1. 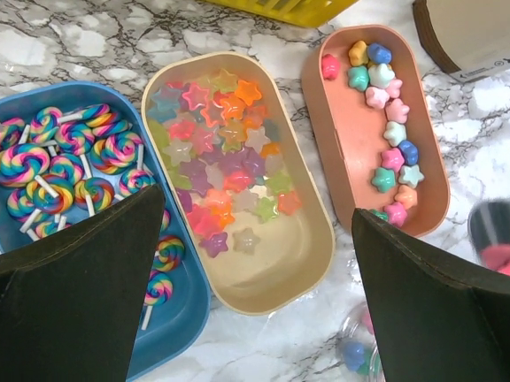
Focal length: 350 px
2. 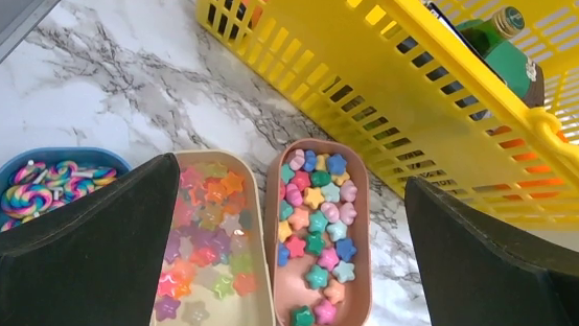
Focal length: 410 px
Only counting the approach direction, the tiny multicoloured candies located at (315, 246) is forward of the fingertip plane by 10 centimetres.
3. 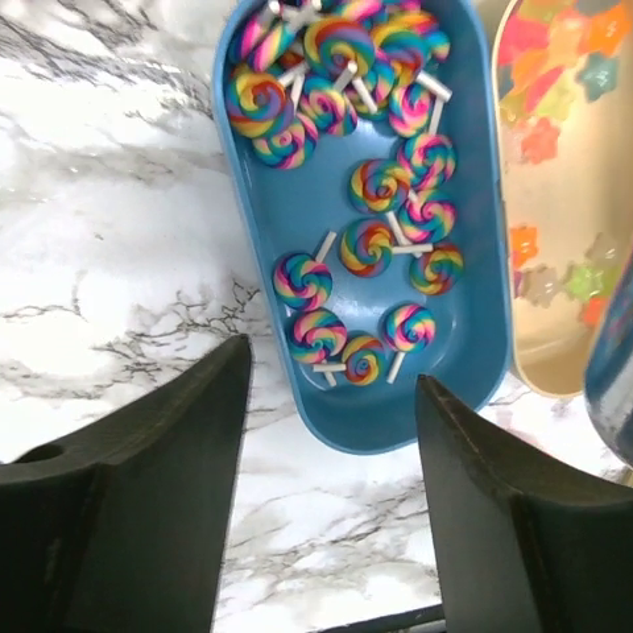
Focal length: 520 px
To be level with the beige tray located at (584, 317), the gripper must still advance 11 centimetres.
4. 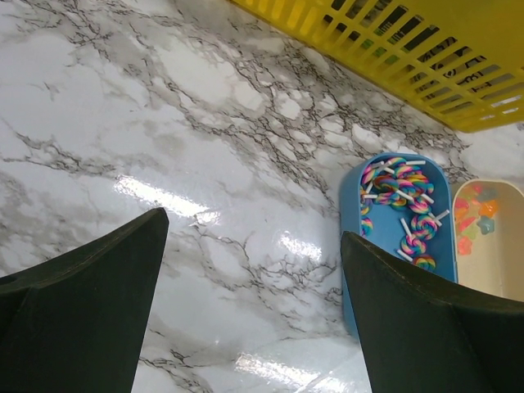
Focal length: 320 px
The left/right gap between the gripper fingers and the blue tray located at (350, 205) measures 9 centimetres to the right.
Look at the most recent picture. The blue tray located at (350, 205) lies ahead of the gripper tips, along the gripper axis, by 11 centimetres.
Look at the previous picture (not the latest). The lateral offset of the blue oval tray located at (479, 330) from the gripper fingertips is 7 centimetres to the right.
